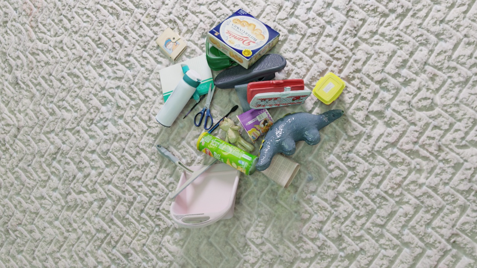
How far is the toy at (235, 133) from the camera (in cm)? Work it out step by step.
Edge pixels: (225, 117), (248, 152)
Actual span across the view ≈ 14.7 cm
Span in the image = √((248 - 225)² + (152 - 117)²) = 42 px
Focal length ≈ 340 px
Depth = focal length · actual span / span in the image = 340 · 14.7 / 42 = 119.0 cm
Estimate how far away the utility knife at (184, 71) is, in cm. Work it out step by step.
Edge pixels: (183, 63), (198, 102)
Actual span across the view ≈ 15.2 cm
Span in the image = √((198 - 183)² + (102 - 63)²) = 42 px
Depth = focal length · actual span / span in the image = 340 · 15.2 / 42 = 123.0 cm
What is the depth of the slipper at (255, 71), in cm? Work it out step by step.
Edge pixels: (216, 87), (286, 60)
Actual span across the view ≈ 25.8 cm
Span in the image = √((286 - 216)² + (87 - 60)²) = 75 px
Depth = focal length · actual span / span in the image = 340 · 25.8 / 75 = 117.0 cm
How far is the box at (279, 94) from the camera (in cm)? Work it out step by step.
Edge pixels: (247, 97), (311, 91)
Actual span across the view ≈ 20.8 cm
Span in the image = √((311 - 247)² + (97 - 91)²) = 64 px
Depth = focal length · actual span / span in the image = 340 · 20.8 / 64 = 110.5 cm
